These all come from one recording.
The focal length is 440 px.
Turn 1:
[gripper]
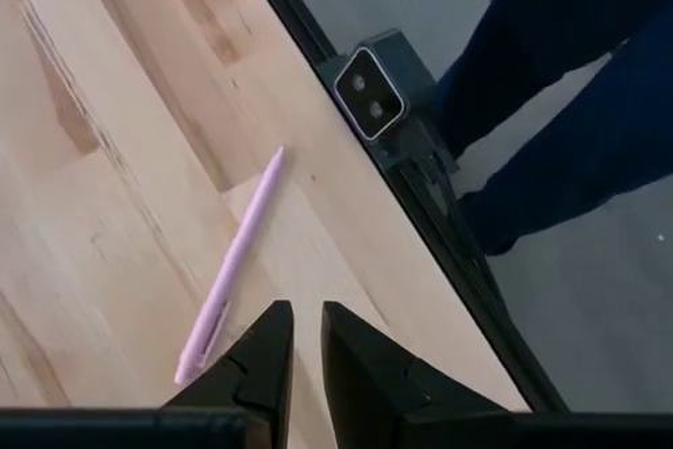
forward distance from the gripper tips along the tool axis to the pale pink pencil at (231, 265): 132 mm.
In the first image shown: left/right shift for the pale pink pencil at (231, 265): Left by 34 mm.
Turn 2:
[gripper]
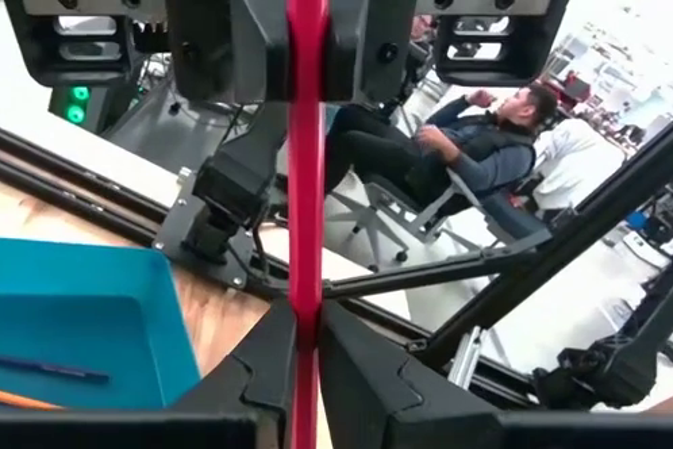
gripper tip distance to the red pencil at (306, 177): 38 mm.
